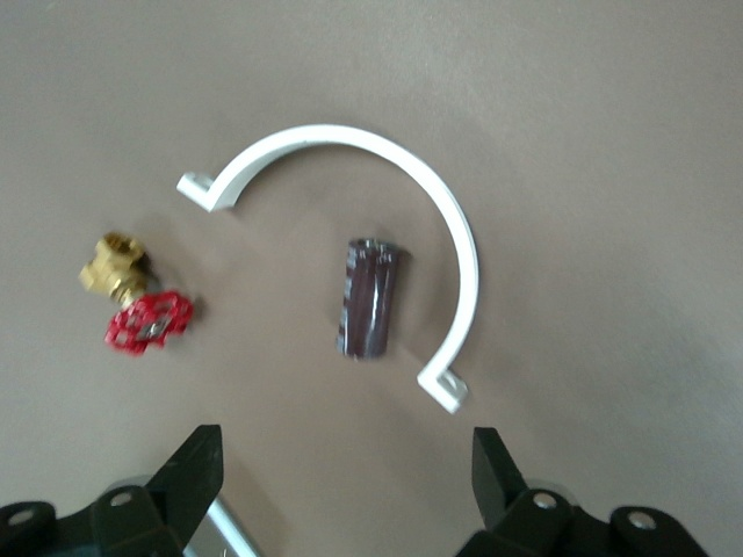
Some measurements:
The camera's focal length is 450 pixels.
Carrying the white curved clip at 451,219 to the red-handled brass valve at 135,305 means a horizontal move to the left in the frame.
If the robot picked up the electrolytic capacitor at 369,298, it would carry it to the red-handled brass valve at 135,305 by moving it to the left in the frame.
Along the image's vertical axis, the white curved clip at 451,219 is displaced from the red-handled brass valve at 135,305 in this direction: up.
